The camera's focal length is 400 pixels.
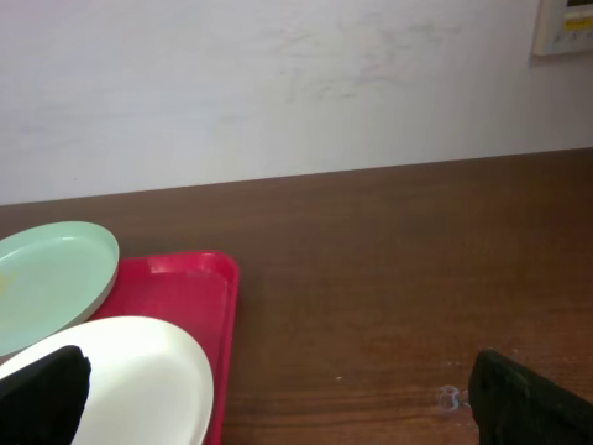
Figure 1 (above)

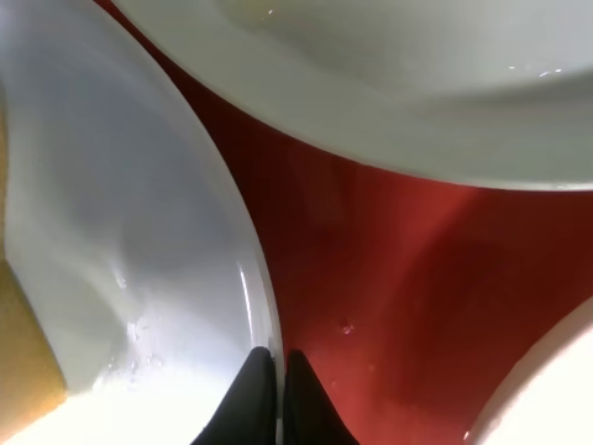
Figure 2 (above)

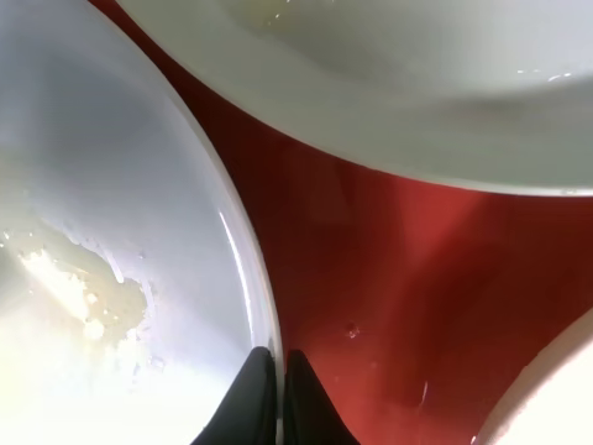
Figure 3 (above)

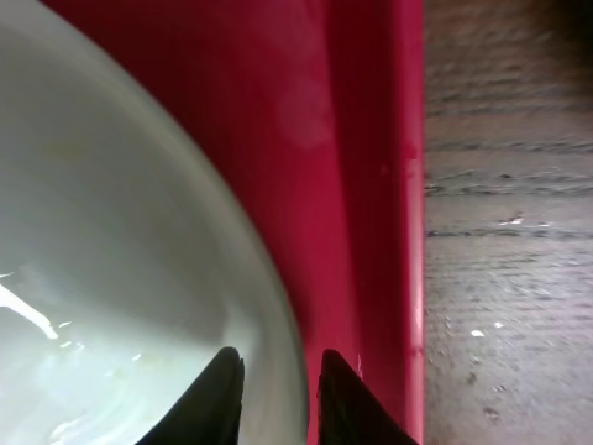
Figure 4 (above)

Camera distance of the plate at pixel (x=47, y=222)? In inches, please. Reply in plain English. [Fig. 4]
Looks like 3.7 inches.
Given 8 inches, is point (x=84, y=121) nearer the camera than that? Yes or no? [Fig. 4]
Yes.
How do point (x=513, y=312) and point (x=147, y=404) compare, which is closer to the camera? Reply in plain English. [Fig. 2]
Point (x=513, y=312) is nearer the lens.
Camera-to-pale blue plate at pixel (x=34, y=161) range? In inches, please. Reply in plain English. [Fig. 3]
Roughly 4.0 inches.
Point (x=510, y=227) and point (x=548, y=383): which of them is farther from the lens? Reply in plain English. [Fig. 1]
It would be point (x=510, y=227).
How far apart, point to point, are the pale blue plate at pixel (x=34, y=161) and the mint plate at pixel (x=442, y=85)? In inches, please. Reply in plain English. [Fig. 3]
The distance is about 4.0 inches.
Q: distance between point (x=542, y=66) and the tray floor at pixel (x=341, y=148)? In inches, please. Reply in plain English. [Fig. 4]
The distance is about 1.7 inches.
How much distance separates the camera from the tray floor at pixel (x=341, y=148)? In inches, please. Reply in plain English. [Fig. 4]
Close to 3.5 inches.
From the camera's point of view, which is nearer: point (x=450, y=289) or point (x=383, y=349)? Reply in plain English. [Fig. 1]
It looks like point (x=383, y=349) is nearer.
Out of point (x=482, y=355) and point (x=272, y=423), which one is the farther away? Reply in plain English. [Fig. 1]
Point (x=272, y=423) is the more distant one.
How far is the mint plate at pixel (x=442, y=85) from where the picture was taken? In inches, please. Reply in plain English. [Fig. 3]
About 3.1 inches.
